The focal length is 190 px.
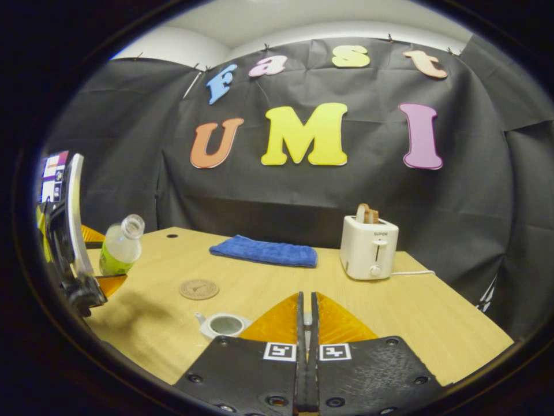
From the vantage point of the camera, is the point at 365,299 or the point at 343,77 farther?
the point at 343,77

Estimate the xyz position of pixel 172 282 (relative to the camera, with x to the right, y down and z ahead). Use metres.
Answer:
(-0.267, 0.198, 0.364)

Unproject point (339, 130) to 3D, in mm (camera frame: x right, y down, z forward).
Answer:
(225, -337, 611)

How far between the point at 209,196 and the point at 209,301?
0.627m

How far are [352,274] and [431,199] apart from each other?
1.398 feet

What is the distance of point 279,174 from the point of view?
72.3 centimetres

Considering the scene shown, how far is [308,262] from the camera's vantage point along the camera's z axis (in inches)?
20.38

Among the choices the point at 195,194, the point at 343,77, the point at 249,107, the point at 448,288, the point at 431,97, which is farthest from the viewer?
the point at 195,194

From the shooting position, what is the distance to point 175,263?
1.552 feet

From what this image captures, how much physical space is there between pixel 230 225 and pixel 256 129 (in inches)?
19.85

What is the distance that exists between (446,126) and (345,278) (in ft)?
2.340

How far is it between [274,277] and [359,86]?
870 millimetres

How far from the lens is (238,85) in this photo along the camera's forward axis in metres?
0.825

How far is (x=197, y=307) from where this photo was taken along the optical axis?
0.283 m

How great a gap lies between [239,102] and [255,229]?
743mm

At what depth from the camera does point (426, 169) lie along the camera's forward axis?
466 mm

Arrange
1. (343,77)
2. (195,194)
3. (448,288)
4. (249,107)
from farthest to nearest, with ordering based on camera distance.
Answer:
1. (195,194)
2. (249,107)
3. (343,77)
4. (448,288)

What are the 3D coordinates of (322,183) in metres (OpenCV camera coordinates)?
(0.167, -0.104, 0.654)

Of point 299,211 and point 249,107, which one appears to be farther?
point 249,107

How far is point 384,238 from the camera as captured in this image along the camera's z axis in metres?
0.375

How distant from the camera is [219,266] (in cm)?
49.9

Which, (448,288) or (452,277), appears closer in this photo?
(448,288)

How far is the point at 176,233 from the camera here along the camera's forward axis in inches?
31.88
